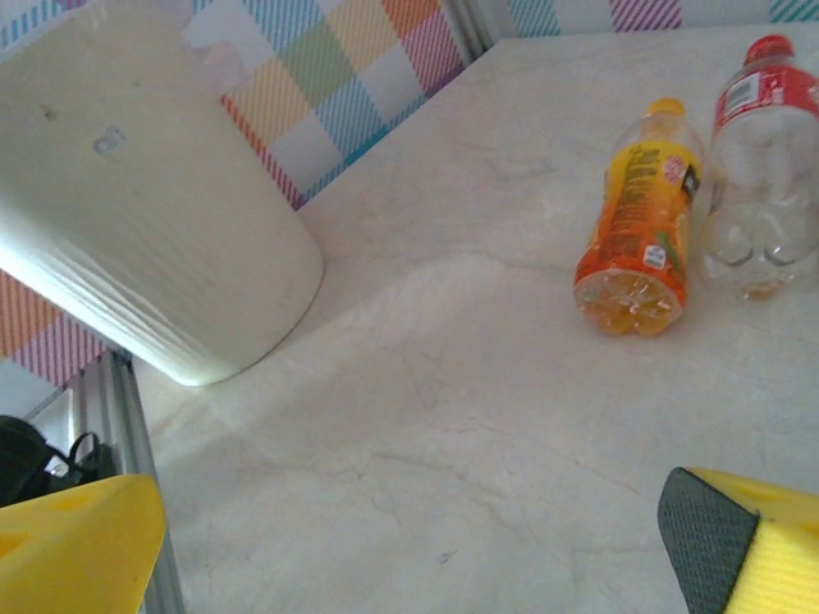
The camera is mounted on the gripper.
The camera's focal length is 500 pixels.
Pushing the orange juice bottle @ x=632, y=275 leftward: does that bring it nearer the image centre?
yes
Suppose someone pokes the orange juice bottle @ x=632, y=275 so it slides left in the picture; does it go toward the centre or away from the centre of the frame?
toward the centre
